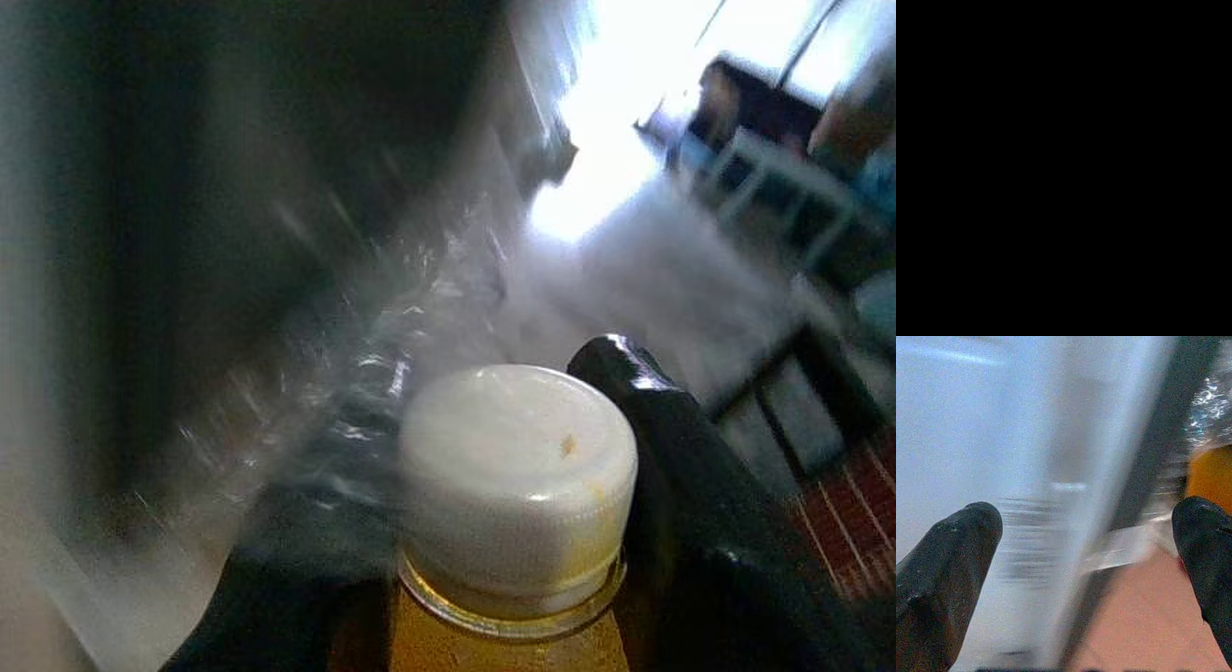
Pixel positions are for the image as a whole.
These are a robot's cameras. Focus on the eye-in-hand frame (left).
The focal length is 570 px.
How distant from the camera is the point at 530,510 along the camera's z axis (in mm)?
63

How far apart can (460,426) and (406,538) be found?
0.047 feet

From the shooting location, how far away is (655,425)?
0.206ft

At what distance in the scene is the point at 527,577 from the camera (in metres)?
0.06

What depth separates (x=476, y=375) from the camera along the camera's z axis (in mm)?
66

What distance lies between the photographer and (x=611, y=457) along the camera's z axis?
2.67 inches

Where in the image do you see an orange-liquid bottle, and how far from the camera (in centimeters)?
(514, 491), 6.0 centimeters

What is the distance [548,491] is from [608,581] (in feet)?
0.04

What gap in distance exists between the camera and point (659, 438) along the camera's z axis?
61 mm

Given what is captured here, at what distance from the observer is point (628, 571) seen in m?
0.06

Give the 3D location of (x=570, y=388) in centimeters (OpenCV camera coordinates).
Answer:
(1.5, 0.7, 6.8)

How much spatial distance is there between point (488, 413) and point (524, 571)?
1.8cm

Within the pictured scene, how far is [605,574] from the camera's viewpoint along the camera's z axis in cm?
6.4

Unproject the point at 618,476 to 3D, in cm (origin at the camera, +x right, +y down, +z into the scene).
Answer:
(2.0, 1.8, 6.8)
